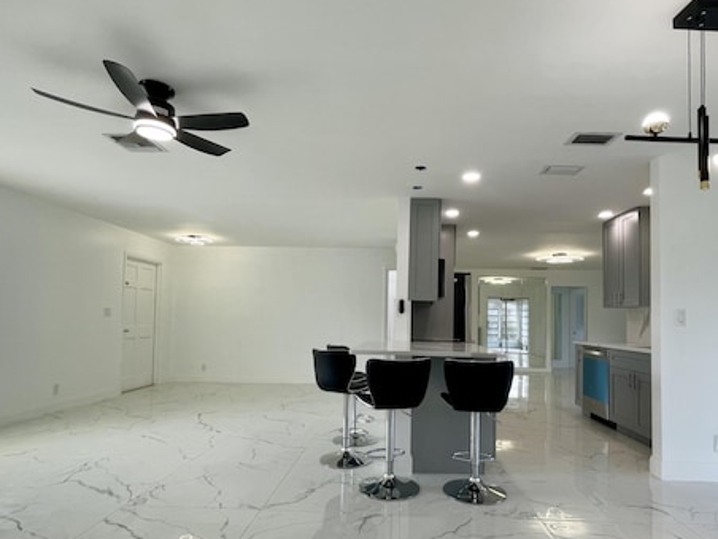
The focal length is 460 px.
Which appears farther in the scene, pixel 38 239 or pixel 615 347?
pixel 38 239

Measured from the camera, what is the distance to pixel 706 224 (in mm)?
3417

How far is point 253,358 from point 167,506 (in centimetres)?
559

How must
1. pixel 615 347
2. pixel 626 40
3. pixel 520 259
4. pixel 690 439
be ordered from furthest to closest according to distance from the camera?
pixel 520 259 → pixel 615 347 → pixel 690 439 → pixel 626 40

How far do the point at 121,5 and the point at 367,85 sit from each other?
1214mm

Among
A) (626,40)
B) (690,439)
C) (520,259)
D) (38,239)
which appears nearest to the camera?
(626,40)

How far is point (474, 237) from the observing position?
700 centimetres

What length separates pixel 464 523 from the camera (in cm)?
255

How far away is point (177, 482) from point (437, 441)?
1.97 meters

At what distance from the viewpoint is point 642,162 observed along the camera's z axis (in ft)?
12.0

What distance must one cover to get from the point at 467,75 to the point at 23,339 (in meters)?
5.47

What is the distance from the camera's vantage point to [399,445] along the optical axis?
375 centimetres

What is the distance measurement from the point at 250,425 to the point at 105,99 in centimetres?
351

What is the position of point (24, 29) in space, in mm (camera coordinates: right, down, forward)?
(-1563, -1116, 2400)

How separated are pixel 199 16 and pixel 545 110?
79.2 inches

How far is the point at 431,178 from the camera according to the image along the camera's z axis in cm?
429

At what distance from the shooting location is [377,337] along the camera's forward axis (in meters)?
8.38

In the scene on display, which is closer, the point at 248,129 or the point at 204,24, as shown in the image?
the point at 204,24

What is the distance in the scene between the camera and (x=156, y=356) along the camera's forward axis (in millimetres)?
8304

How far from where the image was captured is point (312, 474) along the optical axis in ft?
11.3

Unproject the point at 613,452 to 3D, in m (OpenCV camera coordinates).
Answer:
(2.41, 1.72, 3.99)

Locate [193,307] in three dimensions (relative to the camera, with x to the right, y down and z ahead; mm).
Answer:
(-3019, 740, 8659)

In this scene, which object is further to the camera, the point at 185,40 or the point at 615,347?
the point at 615,347
